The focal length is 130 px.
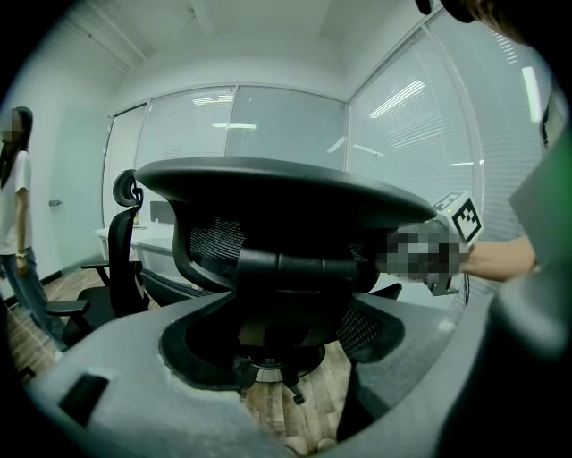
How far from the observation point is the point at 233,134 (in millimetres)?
1173

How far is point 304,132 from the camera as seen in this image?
4.090ft

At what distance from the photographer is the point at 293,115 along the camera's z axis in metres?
1.200

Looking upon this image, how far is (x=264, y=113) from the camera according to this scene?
3.818 feet

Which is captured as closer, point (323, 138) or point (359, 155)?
point (359, 155)

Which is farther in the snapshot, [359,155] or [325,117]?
[325,117]

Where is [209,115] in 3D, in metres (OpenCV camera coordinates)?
(-0.829, -1.204, 1.092)

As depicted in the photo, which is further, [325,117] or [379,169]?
[325,117]

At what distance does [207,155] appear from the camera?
1.176m

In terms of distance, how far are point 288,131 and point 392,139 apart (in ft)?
3.199

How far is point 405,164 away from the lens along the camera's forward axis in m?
0.625

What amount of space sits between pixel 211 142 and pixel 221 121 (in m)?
0.260

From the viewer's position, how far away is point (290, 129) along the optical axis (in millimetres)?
1225

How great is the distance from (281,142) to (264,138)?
17.9 centimetres

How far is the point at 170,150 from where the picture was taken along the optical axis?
1.104m

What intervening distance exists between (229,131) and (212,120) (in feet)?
0.858

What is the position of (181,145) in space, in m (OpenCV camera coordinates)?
(-1.136, -0.892, 1.116)
